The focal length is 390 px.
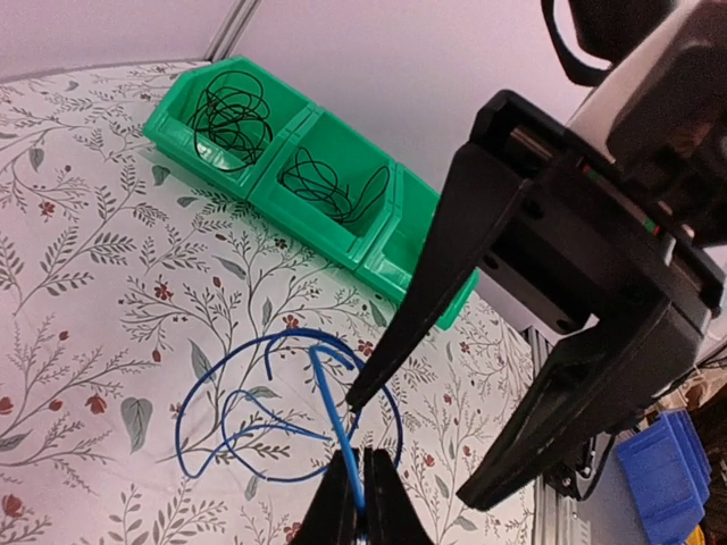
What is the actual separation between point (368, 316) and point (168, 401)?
216mm

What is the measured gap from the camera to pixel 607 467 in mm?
480

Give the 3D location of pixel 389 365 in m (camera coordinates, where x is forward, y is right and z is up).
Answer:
(0.101, 0.008, -0.026)

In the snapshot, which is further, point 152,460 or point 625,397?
point 152,460

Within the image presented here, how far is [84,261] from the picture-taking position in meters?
0.220

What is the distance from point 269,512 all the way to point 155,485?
7.0cm

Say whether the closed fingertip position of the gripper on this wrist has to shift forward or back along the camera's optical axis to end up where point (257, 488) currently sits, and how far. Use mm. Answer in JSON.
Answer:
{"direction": "forward", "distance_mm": 108}

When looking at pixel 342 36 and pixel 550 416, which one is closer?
pixel 550 416

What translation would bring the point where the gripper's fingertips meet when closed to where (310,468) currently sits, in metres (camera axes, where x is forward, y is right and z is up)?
(0.138, -0.033, -0.082)

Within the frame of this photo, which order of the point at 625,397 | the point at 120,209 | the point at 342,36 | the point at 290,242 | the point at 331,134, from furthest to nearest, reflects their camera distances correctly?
the point at 342,36 → the point at 331,134 → the point at 290,242 → the point at 120,209 → the point at 625,397

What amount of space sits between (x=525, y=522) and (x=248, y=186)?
0.425m

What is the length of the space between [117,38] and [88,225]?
326 mm

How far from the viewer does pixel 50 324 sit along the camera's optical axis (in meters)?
0.179

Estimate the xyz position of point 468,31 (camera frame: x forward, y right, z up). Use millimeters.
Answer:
(466, 154, 335)

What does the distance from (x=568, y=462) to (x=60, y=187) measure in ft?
1.979

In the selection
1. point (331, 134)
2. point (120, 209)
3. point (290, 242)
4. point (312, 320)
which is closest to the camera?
point (120, 209)

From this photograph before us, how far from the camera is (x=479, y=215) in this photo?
0.317 feet

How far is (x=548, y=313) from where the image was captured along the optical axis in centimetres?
13.8

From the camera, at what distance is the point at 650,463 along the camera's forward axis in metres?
0.467

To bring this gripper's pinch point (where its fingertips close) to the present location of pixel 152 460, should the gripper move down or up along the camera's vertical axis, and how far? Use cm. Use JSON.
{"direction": "down", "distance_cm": 5.5}

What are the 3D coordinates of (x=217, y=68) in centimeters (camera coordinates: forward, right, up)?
(35.2, -14.9, 20.8)

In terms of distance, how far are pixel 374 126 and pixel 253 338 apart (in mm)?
415

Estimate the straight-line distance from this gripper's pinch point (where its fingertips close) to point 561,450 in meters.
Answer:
0.055

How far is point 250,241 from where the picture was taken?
34.0 centimetres

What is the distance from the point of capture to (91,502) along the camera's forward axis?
137mm

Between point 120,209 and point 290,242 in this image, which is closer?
point 120,209

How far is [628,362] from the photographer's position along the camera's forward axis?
0.083 meters
